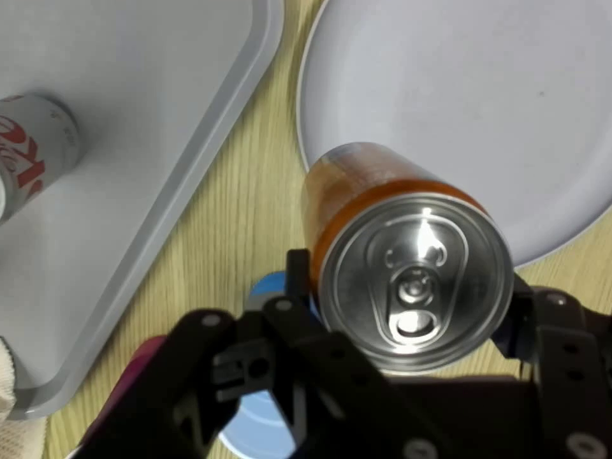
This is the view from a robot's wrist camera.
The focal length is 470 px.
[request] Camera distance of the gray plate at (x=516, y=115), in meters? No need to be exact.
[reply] Approximately 0.33m.
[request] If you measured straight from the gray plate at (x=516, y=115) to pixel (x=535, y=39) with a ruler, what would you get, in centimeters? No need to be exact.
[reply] About 5cm apart.
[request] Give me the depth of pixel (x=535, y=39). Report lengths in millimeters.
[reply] Close to 314mm.
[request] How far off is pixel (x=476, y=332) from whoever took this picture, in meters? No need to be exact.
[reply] Looks like 0.14m.
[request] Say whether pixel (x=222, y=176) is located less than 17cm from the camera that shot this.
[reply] no
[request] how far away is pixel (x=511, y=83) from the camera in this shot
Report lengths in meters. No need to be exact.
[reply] The camera is 0.32m from pixel (x=511, y=83).
